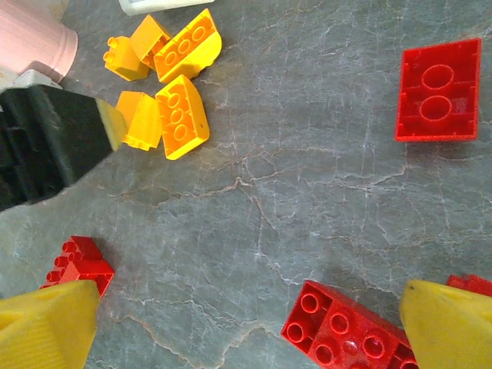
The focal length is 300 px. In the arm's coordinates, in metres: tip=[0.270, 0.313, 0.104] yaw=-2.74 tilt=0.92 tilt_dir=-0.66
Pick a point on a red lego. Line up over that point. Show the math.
Red lego: at (440, 80)
Spot straight below the gripper: (323, 288)
Error right in the picture ≈ 0.066 m
Error up in the picture ≈ 0.095 m
Picture right, in the arm's axes = (cos(yaw), sin(yaw)) = (cos(-2.74), sin(-2.74)) = (-0.920, -0.391)
Picture up, in the arm's axes = (-sin(yaw), cos(yaw)) = (0.391, -0.920)
Move = error right * picture right + error up * picture up = 0.066 * (-0.920, -0.391) + 0.095 * (0.391, -0.920) = (-0.024, -0.113) m
Goal = tip + move = (0.270, 0.313) + (-0.024, -0.113) = (0.246, 0.200) m
Distance to move = sqrt((-0.024)^2 + (-0.113)^2) = 0.116 m
Lined up before moving (within 0.02 m)? 0.116 >= 0.02, so no
